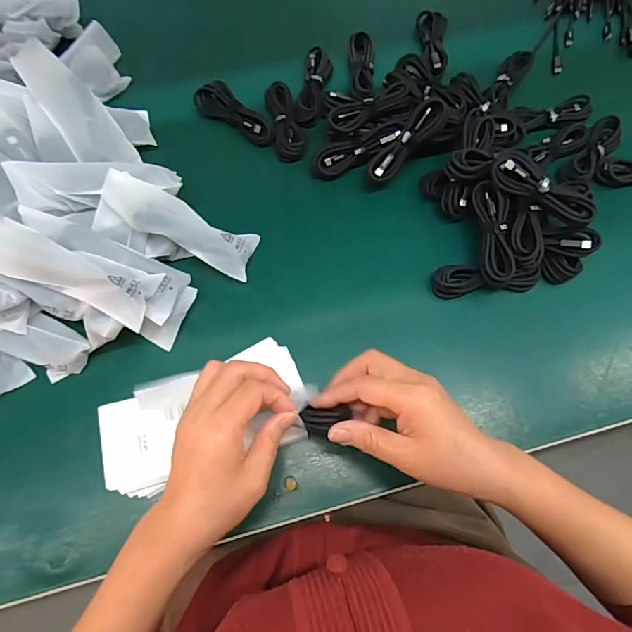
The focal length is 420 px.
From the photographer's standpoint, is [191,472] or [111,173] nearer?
[191,472]

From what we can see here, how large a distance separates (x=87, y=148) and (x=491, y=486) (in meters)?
0.469

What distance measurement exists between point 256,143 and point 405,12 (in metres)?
0.336

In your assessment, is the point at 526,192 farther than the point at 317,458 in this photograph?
Yes

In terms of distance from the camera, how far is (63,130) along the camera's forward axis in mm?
416

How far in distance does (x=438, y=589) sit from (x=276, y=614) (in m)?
0.087

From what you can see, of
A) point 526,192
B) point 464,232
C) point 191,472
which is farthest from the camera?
point 464,232

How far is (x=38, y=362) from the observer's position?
38.6 centimetres

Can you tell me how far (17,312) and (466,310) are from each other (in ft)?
1.415

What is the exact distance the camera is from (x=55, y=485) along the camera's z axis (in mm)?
357

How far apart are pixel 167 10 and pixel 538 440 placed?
2.321 ft

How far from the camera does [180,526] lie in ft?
0.881

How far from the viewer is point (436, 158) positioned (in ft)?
1.616

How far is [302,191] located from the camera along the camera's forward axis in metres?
0.470

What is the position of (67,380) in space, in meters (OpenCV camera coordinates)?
(-0.234, 0.061, 0.393)

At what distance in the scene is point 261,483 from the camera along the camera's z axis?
0.289 metres

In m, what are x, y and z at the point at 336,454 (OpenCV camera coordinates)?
(0.019, 0.125, 0.376)

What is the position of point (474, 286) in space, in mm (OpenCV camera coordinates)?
(163, -30, 428)

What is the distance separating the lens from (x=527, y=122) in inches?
19.86

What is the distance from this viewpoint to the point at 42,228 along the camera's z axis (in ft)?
1.229

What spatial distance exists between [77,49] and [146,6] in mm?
151

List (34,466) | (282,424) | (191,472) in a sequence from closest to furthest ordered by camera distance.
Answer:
(191,472)
(282,424)
(34,466)

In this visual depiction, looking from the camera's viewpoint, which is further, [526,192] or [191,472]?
[526,192]
